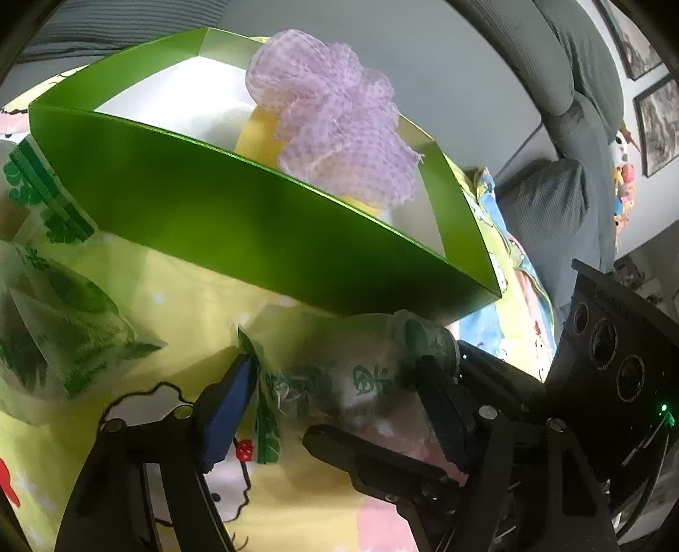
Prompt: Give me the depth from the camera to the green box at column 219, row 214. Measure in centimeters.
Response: 10 centimeters

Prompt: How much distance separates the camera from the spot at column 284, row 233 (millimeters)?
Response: 109 millimeters

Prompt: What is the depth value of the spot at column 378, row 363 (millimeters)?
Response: 105 millimeters

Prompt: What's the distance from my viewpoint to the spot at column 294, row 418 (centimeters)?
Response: 10 centimeters

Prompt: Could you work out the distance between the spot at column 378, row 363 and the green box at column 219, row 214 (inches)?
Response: 4 inches

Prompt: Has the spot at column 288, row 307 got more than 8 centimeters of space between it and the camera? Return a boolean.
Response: True

